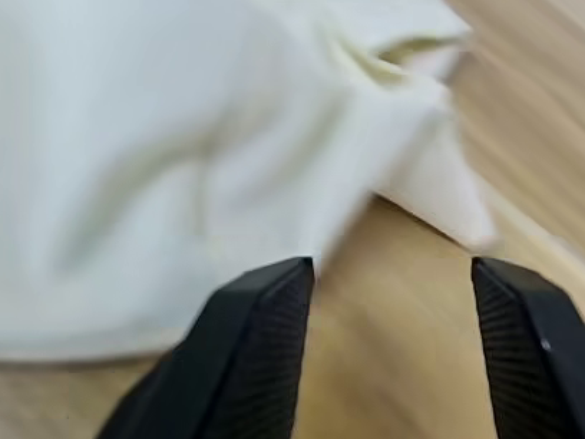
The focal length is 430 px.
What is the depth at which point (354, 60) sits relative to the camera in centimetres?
16.3

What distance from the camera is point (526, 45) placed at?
0.660 feet

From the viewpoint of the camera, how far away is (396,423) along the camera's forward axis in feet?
0.401

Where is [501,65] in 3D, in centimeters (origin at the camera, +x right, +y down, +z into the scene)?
(9.6, -7.1, 19.3)

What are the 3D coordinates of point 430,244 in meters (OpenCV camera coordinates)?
(0.049, 0.009, 0.150)

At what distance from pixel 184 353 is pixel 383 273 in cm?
9.0

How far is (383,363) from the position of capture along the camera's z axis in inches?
5.10

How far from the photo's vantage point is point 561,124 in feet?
0.604

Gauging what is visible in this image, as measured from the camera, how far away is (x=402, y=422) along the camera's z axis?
0.401ft

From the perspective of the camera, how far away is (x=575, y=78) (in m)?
0.197

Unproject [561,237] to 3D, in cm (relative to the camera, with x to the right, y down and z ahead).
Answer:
(10.6, 0.7, 16.0)

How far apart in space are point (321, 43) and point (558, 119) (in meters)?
0.112

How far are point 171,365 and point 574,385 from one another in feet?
0.182

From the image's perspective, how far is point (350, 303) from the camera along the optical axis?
13.6 centimetres

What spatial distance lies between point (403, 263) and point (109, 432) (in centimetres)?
10.6

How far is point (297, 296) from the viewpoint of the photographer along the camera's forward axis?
0.287ft
